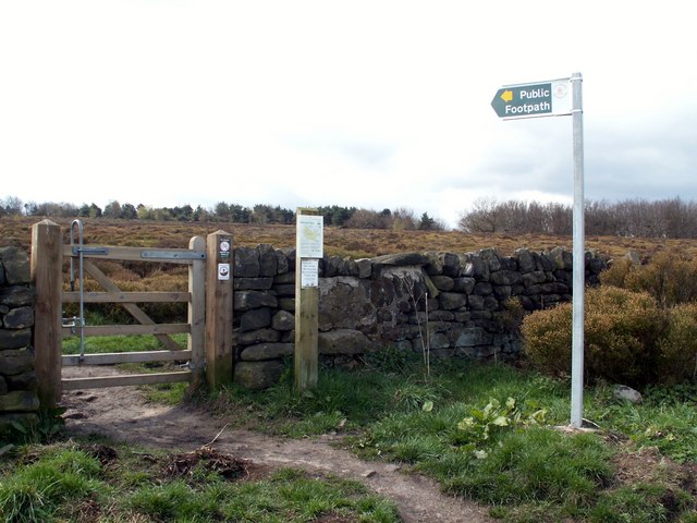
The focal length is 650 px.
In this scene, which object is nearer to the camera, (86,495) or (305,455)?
(86,495)

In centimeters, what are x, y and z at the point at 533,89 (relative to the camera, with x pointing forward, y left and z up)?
(585, -167, 155)

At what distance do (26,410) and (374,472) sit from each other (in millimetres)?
3225

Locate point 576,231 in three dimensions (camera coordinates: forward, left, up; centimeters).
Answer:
(579, -204, 27)

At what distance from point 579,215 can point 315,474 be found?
126 inches

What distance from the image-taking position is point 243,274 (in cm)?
758

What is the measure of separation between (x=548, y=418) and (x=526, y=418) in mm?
229

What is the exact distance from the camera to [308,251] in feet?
23.5

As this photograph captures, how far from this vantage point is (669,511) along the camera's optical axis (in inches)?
183

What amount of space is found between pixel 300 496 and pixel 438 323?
4.77m

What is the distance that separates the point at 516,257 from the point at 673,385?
10.9 feet

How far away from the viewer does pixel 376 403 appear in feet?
23.0

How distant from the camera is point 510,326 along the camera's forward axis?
9609mm

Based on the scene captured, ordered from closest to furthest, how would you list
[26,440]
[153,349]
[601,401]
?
[26,440] < [601,401] < [153,349]

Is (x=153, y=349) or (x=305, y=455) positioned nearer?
(x=305, y=455)

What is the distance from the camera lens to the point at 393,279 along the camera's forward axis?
8.74m

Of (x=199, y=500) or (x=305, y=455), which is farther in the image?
(x=305, y=455)

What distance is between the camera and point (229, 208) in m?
48.2

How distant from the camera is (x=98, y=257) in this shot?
6.85m

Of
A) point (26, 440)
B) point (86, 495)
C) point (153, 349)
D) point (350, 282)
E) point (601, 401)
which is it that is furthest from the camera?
point (153, 349)

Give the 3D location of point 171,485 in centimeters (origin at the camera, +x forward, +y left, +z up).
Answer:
(453, 124, -157)

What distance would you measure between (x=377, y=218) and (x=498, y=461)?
44.7 metres

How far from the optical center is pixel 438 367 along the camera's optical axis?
28.0 ft
